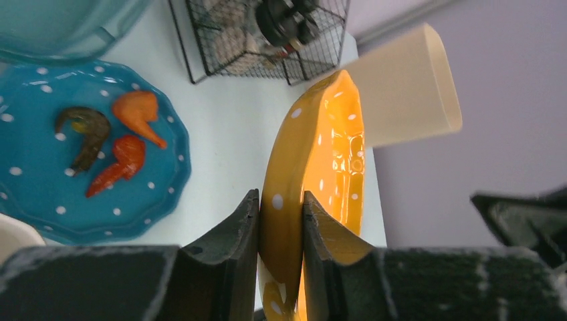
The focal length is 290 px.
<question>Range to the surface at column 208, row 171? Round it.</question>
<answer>0.41 m</answer>
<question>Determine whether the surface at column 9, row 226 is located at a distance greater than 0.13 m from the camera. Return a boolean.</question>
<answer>true</answer>
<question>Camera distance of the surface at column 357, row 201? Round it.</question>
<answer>0.26 m</answer>
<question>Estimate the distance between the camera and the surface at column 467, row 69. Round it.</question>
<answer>0.77 m</answer>
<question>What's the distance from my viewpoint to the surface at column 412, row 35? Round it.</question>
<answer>0.51 m</answer>
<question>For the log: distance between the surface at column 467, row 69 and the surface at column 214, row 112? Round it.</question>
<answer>0.71 m</answer>
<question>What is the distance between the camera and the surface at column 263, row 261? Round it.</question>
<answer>0.13 m</answer>
